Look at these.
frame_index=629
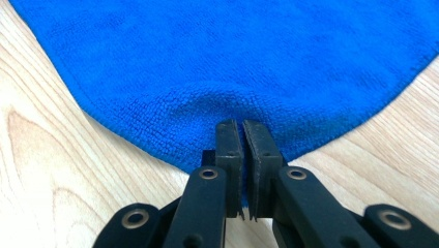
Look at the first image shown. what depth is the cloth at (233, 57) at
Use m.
about 0.121 meters
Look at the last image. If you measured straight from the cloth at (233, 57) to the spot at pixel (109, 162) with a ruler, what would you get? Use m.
about 0.085 meters
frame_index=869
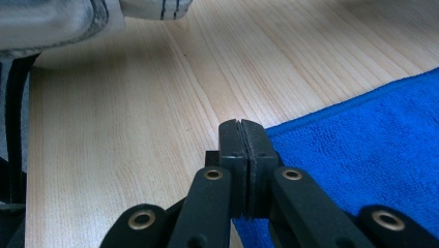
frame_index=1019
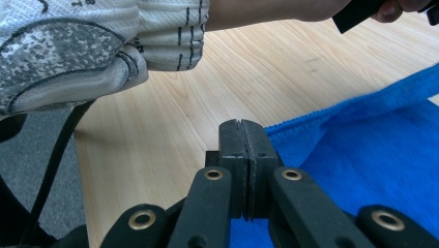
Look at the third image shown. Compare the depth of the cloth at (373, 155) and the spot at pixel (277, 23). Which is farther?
the spot at pixel (277, 23)
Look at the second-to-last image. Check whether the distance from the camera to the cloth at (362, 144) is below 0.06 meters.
no
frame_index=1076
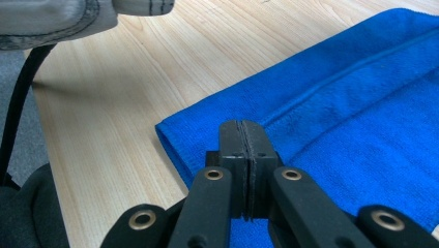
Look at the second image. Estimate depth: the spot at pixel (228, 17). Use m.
about 0.192 meters
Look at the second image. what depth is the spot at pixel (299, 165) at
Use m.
about 0.126 meters
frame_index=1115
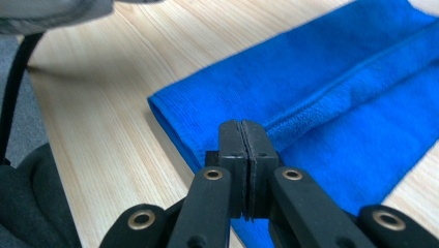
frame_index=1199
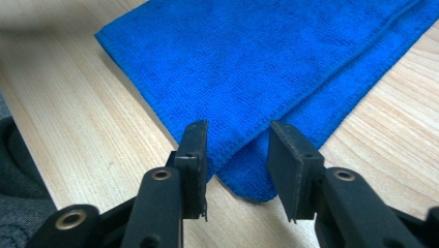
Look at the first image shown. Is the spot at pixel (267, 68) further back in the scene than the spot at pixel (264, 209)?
yes
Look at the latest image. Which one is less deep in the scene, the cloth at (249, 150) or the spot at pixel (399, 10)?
the cloth at (249, 150)
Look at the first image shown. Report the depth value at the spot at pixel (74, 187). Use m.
about 0.109 meters
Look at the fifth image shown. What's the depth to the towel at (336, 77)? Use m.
about 0.192 meters
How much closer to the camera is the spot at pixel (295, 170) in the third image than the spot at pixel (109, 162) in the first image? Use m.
0.041 meters
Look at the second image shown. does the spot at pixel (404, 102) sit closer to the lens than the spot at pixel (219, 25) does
yes
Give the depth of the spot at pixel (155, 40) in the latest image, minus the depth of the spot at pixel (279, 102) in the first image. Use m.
0.061 meters
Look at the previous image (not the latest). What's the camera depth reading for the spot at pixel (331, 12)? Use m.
about 0.253 meters
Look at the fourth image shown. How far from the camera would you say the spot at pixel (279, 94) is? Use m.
about 0.209 meters
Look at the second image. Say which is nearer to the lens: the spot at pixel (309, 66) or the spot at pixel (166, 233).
the spot at pixel (166, 233)
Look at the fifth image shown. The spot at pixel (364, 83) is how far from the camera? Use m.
about 0.184 meters
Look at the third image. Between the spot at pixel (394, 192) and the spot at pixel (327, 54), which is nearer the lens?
the spot at pixel (394, 192)
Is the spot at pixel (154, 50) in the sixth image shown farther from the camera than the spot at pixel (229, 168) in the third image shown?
yes
